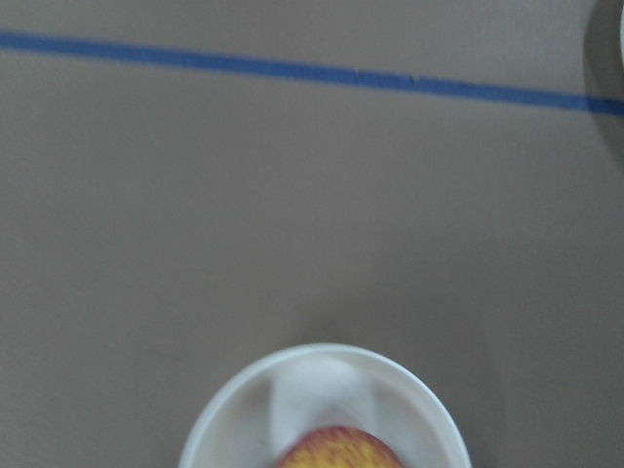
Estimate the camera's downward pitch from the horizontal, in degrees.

81 deg.

